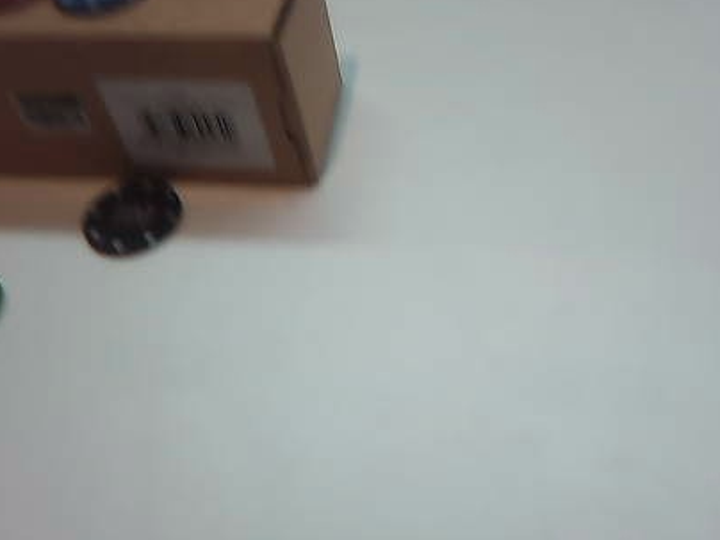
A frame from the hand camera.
The spot at 346,59 and the spot at 253,287: which of them is farther from the lens?
A: the spot at 346,59
B: the spot at 253,287
A: the spot at 346,59
The spot at 134,130 and the spot at 188,419: which of them is farther from the lens?
A: the spot at 188,419
B: the spot at 134,130
B: the spot at 134,130
The spot at 50,214 and the spot at 494,291: which of them is farther from the lens?
A: the spot at 50,214
B: the spot at 494,291
A: the spot at 50,214
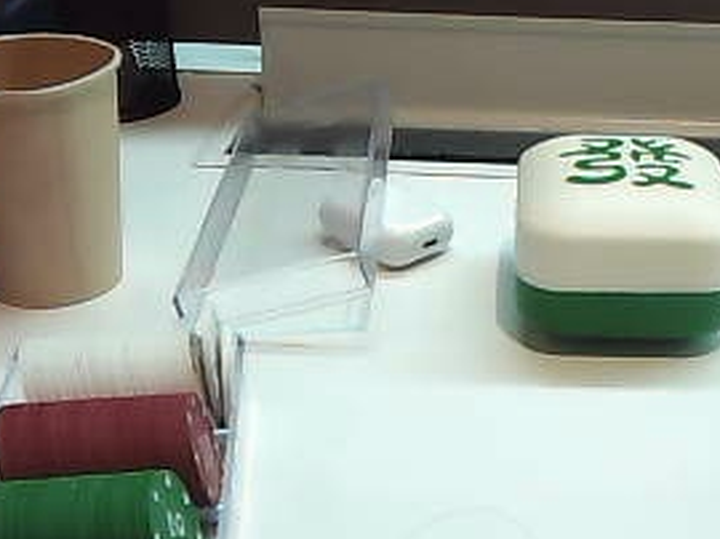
The spot at 334,401 and the spot at 84,502: which of them is farther from the lens?
A: the spot at 334,401
B: the spot at 84,502
A: the spot at 334,401
The spot at 73,305 and the spot at 233,406: which of them is farther from the lens?
A: the spot at 233,406
B: the spot at 73,305
B: the spot at 73,305
The spot at 588,444 and the spot at 156,228: which of them is farther from the lens?
A: the spot at 588,444
B: the spot at 156,228
B: the spot at 156,228
